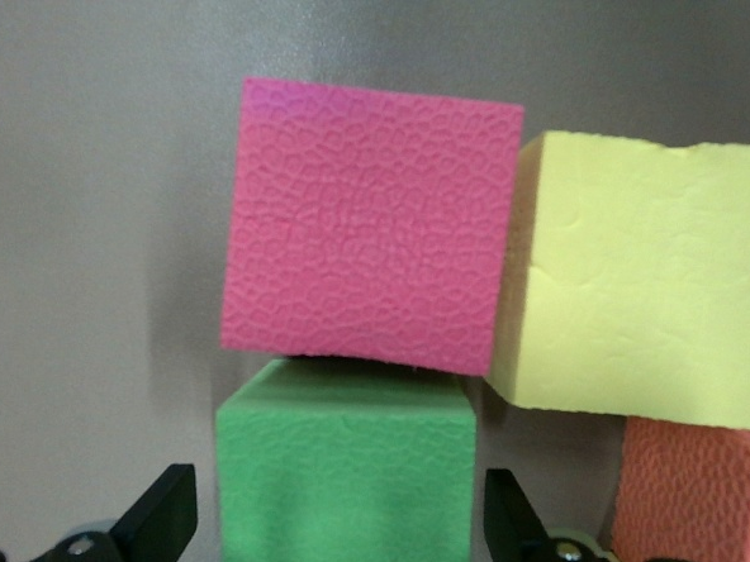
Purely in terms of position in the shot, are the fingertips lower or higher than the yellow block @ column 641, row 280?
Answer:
lower
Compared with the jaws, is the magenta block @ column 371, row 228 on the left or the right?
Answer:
right
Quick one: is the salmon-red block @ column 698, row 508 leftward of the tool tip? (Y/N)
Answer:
N
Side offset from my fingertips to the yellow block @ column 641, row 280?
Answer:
right: 7.0 centimetres
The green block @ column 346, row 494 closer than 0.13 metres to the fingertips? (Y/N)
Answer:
Y
